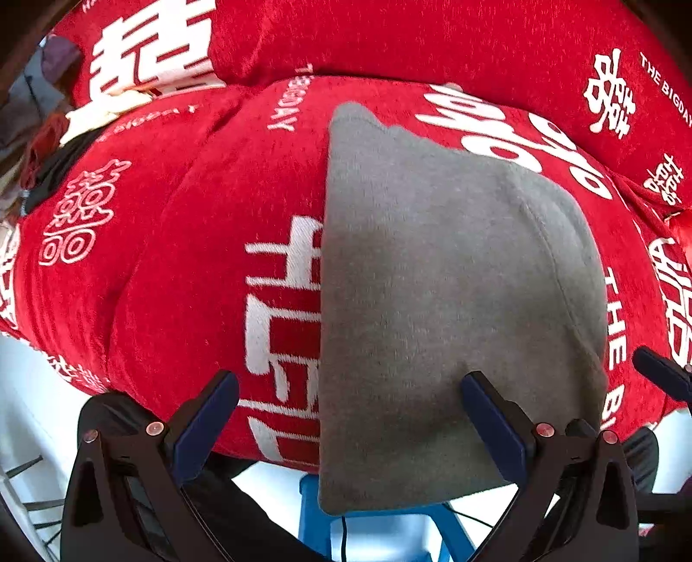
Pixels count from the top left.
What's the z-distance of the point at <301, 187> from the camera in centimeters?
About 20.8 cm
Give me the depth of the point at <429, 452>. Report lengths in centimeters.
About 11.3 cm
I want to know how far the point at <182, 252> is from the point at <272, 505>. Report lengths in centimeters.
About 63.8 cm
